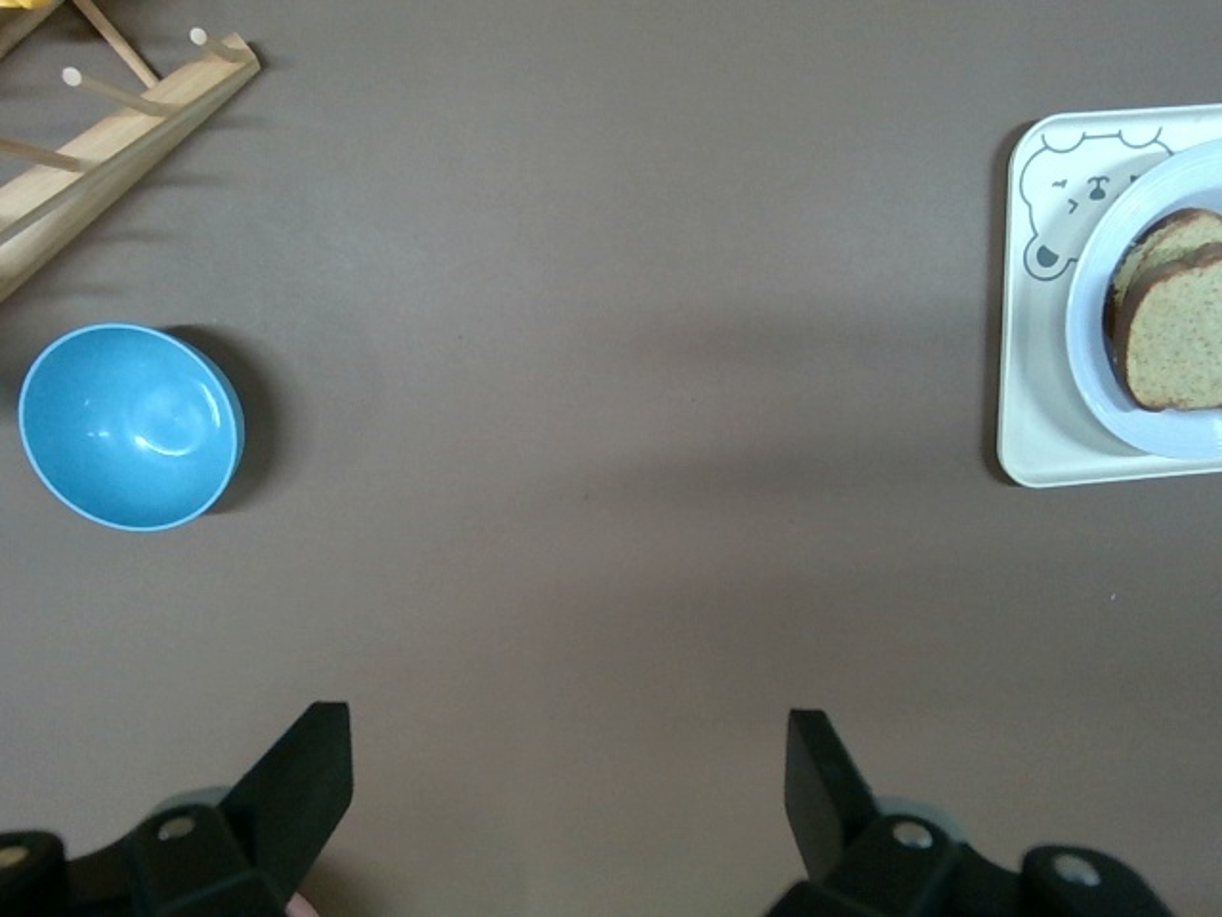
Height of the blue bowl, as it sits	5.1 cm
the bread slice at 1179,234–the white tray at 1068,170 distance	8.5 cm
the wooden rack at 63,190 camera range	44.6 cm
